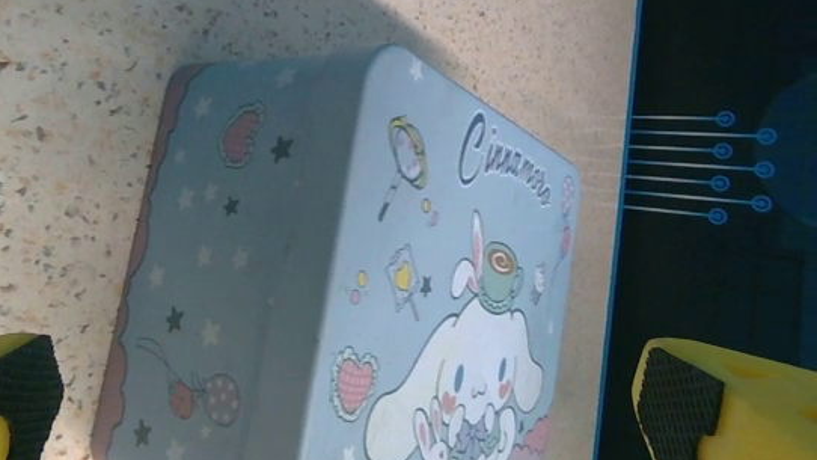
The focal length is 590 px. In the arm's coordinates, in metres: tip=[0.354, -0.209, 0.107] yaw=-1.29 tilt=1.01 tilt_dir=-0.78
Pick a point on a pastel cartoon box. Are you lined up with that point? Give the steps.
Pastel cartoon box: pixel (339, 334)
Where the gripper would land, going straight down: (42, 274)
Gap right in the picture ≈ 0.026 m
Gap up in the picture ≈ -0.007 m
Picture right, in the arm's axes = (cos(yaw), sin(yaw)) = (cos(-1.29), sin(-1.29)) = (0.277, -0.961)
Picture up, in the arm's axes = (-sin(yaw), cos(yaw)) = (0.961, 0.277)
Move = gap right × picture right + gap up × picture up = 0.026 × (0.277, -0.961) + (-0.007) × (0.961, 0.277) = (0.000, -0.027) m
Goal = tip + move = (0.354, -0.209) + (0.000, -0.027) = (0.354, -0.236) m
Distance to move = √(0.000² + (-0.027)²) = 0.027 m
Lined up (within 0.02 m)? 0.027 ≥ 0.02, so no
